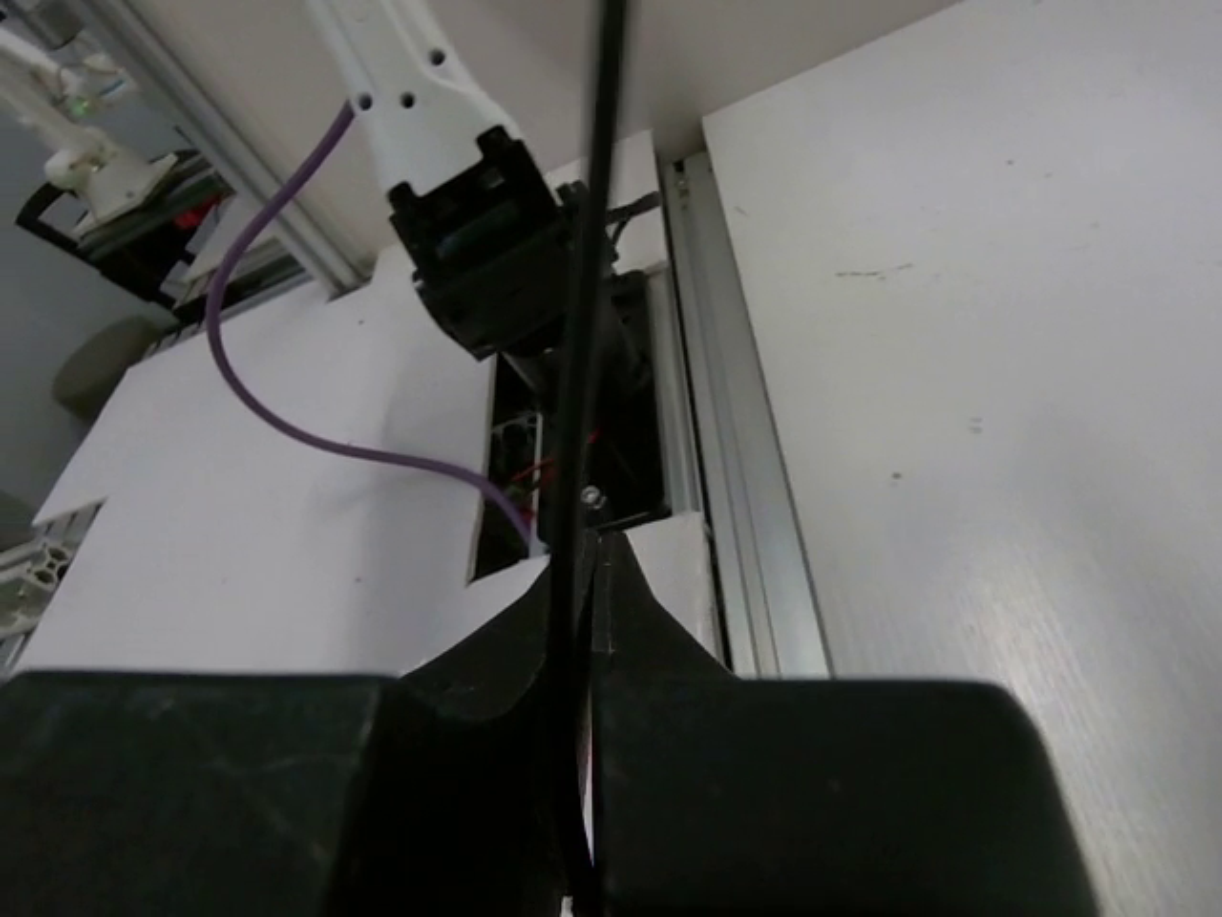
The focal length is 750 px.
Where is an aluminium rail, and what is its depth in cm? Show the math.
Position in the image: (716, 440)
Opposite edges: (697, 429), (771, 412)
Size in the image = √((771 − 697)² + (429 − 412)²) = 76 px
Physical size ≈ 4.0 cm
Depth = focal length × physical size / size in the image = 750 × 4.0 / 76 = 39.5 cm
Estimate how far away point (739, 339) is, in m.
0.43
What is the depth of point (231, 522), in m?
0.52
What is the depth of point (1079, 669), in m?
0.24
